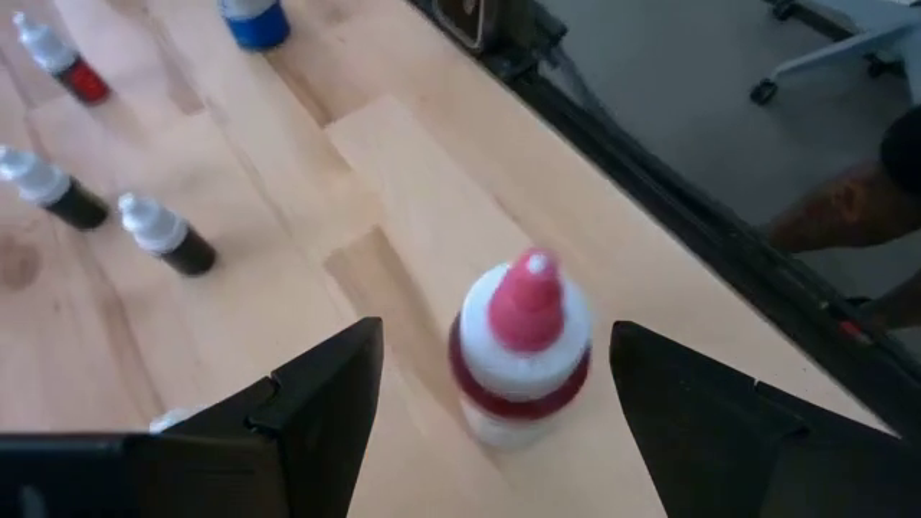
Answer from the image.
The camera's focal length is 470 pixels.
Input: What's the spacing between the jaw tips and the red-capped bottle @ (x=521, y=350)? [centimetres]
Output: Distance is 1.9 centimetres.
